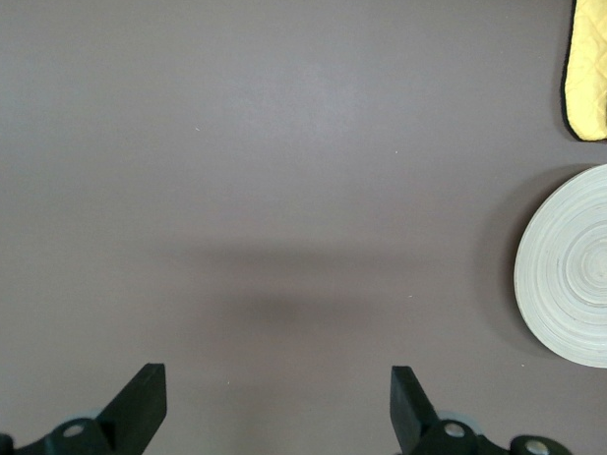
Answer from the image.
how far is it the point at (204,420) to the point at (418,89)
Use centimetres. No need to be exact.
59 centimetres.
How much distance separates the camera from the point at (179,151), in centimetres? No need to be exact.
54 centimetres.
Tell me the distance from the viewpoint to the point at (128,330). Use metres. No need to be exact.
0.58 metres.
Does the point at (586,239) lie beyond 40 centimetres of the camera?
Yes.
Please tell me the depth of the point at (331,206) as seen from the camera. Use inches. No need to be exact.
21 inches.
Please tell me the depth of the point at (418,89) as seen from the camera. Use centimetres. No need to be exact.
52 centimetres.
